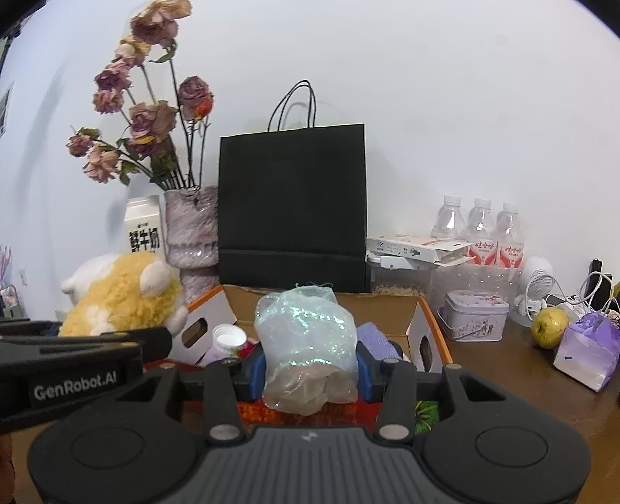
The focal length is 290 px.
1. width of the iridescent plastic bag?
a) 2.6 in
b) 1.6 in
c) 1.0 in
b)
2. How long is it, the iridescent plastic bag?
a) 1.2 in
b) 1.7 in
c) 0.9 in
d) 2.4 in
d)
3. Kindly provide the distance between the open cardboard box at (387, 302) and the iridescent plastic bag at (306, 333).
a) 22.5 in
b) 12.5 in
b)
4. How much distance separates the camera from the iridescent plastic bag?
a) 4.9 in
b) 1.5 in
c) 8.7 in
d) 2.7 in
a)
